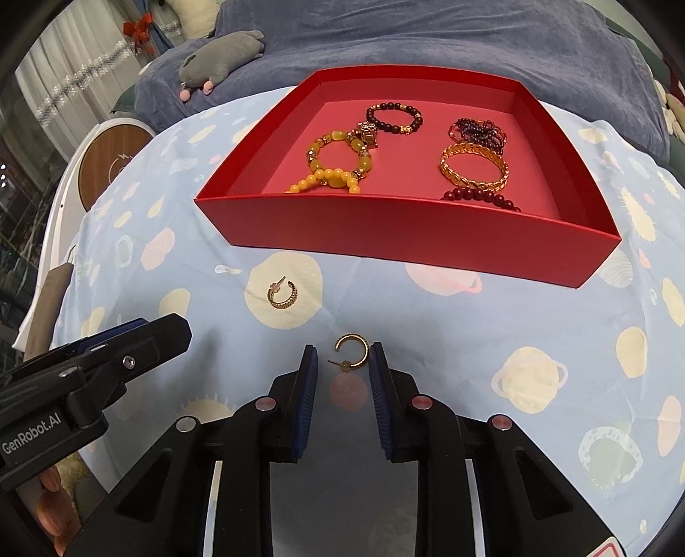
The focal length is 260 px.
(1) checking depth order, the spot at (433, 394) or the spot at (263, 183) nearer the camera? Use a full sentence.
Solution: Between the spot at (433, 394) and the spot at (263, 183), the one that comes first in depth is the spot at (433, 394).
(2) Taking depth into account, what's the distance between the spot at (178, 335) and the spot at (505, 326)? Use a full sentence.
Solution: The distance separating the spot at (178, 335) and the spot at (505, 326) is roughly 159 mm.
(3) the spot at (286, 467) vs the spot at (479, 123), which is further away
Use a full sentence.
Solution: Depth comparison of the spot at (286, 467) and the spot at (479, 123): the farther is the spot at (479, 123).
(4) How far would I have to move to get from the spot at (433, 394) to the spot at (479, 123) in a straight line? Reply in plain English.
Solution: Straight-line distance, the spot at (433, 394) to the spot at (479, 123): 249 mm.
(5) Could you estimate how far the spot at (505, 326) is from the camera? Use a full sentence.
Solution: The photo places the spot at (505, 326) at a depth of 118 mm.
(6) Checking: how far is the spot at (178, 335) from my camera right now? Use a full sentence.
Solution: The spot at (178, 335) has a depth from the camera of 102 mm.
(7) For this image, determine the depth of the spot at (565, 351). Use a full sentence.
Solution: The range from the camera to the spot at (565, 351) is 102 mm.
